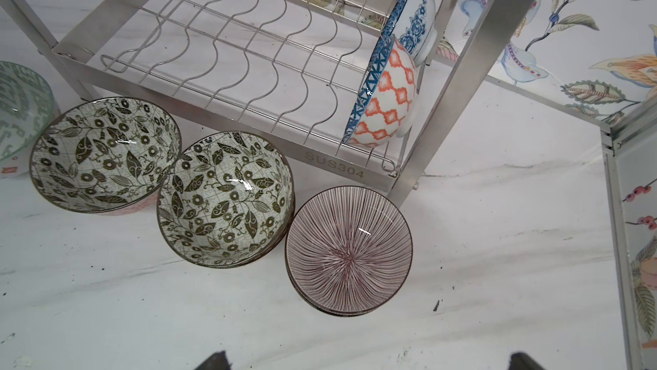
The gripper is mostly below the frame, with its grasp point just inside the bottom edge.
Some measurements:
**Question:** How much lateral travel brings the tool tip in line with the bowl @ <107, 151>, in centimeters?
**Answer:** 27.1 centimeters to the left.

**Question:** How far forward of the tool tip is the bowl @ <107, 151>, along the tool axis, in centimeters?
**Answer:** 23.3 centimeters.

